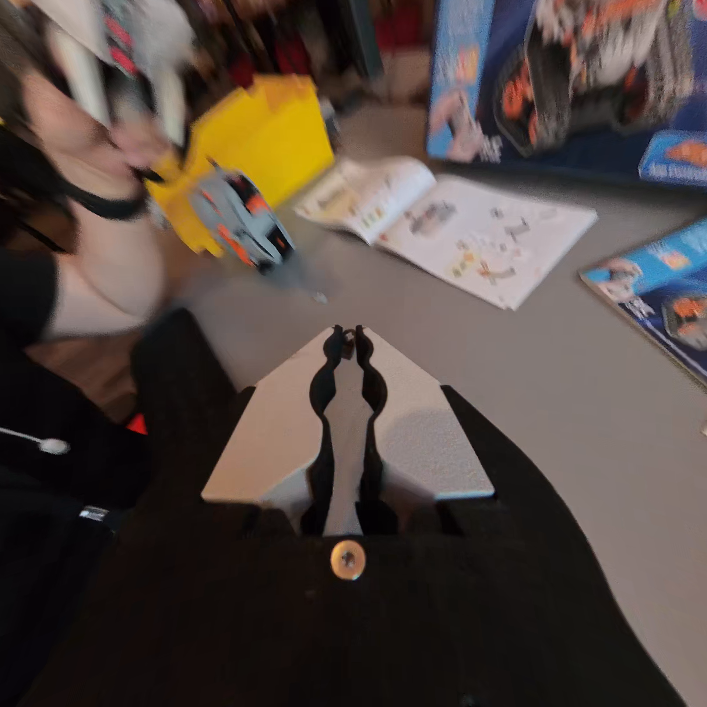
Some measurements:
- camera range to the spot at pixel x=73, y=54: 5.7 inches
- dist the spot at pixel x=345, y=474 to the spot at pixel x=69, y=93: 11.6 inches
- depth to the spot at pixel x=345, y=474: 9.0 inches
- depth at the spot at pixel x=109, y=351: 69.6 inches
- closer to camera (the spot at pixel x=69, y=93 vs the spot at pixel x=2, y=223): the spot at pixel x=69, y=93
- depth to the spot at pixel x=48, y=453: 10.6 inches
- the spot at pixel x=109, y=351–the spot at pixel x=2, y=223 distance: 113.6 inches
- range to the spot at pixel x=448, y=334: 10.2 inches
